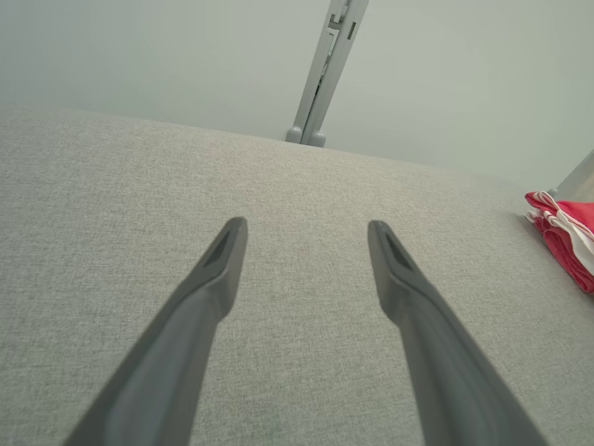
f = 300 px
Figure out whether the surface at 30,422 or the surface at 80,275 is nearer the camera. The surface at 30,422
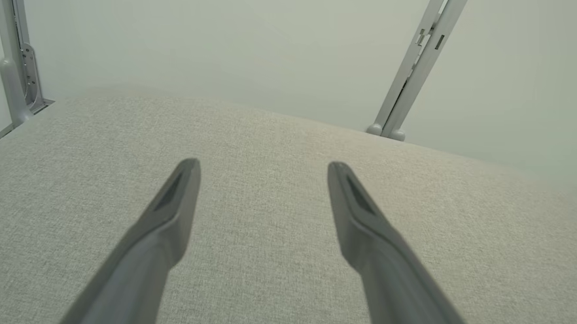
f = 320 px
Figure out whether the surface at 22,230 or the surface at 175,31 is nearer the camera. The surface at 22,230
